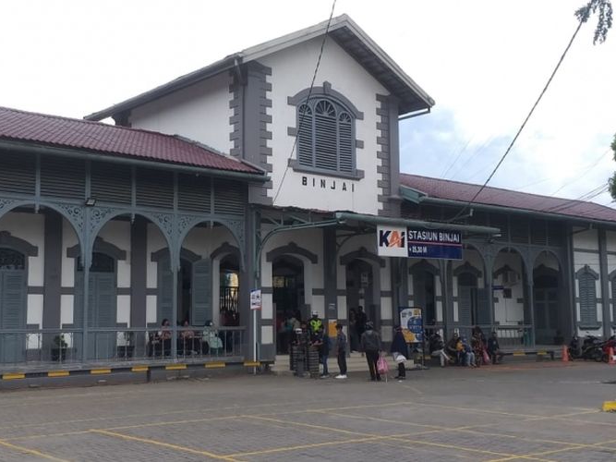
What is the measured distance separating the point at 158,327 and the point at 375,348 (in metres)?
5.71

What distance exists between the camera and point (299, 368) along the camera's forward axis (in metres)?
20.8

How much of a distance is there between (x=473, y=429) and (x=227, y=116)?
44.4 feet

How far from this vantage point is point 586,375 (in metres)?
21.8

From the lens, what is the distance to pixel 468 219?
27.3 m

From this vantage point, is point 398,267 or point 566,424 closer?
point 566,424

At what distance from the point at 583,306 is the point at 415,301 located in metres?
8.31

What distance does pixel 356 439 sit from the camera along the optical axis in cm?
1031

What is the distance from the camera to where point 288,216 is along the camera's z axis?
22573 millimetres

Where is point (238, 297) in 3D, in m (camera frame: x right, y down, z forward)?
(-1.96, 1.87, 22.26)

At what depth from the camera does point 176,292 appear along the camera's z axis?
67.1 feet

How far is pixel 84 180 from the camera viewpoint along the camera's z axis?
18670 mm

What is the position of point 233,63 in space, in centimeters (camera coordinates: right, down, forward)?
(-204, -457, 2146)

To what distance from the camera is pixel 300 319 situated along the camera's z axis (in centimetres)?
2384

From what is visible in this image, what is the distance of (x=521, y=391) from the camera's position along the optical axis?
17089 millimetres

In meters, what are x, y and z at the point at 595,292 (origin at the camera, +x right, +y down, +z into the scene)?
(11.63, 2.49, 32.05)

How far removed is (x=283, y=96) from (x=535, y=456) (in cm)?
1533

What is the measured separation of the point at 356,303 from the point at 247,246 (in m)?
5.31

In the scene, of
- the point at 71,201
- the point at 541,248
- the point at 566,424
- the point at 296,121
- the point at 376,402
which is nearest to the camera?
the point at 566,424

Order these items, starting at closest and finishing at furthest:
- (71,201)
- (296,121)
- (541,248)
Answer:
(71,201)
(296,121)
(541,248)

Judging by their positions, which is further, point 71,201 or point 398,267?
point 398,267

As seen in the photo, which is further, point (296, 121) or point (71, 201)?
point (296, 121)

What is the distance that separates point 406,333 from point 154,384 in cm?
858
